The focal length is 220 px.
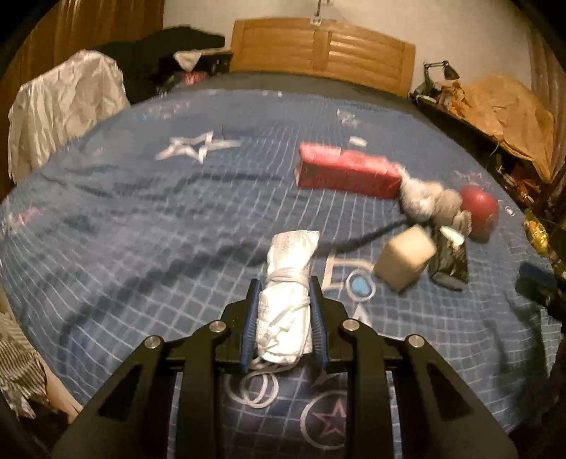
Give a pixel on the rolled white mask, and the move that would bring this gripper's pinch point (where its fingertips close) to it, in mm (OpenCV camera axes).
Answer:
(287, 300), offset (1, -1, -27)

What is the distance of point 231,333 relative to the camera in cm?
7.4

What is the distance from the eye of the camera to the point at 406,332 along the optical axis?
13.2 cm

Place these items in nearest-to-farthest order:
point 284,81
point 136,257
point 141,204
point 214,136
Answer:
point 136,257 < point 141,204 < point 214,136 < point 284,81

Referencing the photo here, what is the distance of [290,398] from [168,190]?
0.241 metres

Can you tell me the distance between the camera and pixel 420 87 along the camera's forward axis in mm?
1250

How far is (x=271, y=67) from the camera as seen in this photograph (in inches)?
55.08

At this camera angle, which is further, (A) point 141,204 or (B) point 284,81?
(B) point 284,81

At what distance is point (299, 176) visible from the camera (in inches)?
9.61

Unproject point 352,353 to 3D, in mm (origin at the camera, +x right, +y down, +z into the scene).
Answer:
(24, 42, 65)

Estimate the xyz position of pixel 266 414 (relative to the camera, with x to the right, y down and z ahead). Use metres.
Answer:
(-0.010, 0.101, 0.088)

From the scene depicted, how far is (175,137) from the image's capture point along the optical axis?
14.12 inches

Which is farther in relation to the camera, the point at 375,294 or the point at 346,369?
the point at 375,294

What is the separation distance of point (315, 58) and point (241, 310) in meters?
1.882

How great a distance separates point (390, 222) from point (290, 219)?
11.3cm

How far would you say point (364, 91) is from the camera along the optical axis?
1.160 m

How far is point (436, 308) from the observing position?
0.488ft

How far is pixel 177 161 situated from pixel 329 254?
9.84 inches
